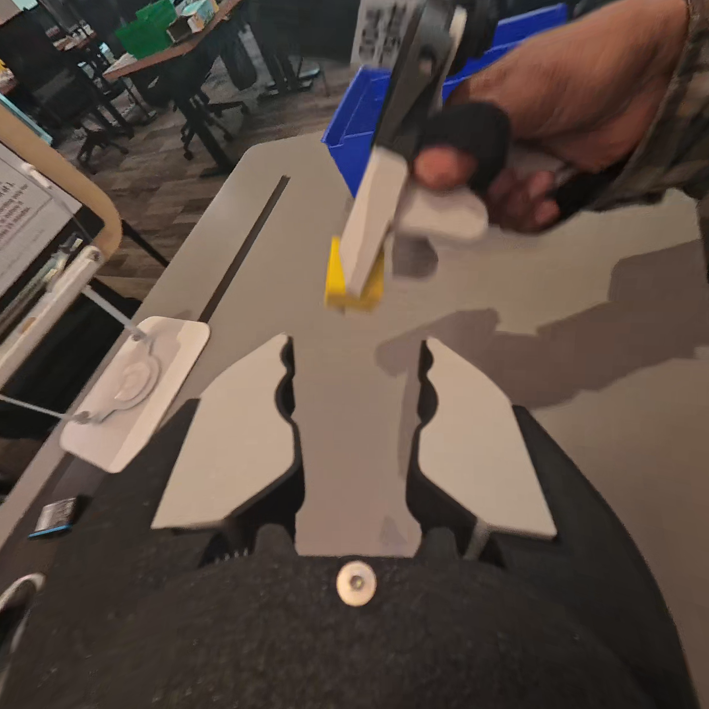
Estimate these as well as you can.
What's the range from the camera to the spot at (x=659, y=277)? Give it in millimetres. Roughly 308 millimetres.
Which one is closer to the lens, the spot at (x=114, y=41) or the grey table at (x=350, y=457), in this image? The grey table at (x=350, y=457).
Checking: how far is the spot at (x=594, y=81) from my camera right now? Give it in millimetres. Roughly 144 millimetres.
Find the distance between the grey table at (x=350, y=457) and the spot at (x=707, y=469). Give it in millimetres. Roughly 278 millimetres.
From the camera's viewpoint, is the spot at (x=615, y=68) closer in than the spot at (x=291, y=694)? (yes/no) No.
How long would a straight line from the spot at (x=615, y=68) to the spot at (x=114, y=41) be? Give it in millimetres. Roughly 3471 millimetres.
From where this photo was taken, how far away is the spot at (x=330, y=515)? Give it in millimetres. Roughly 295 millimetres.
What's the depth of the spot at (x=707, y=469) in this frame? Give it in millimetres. Roughly 227 millimetres.
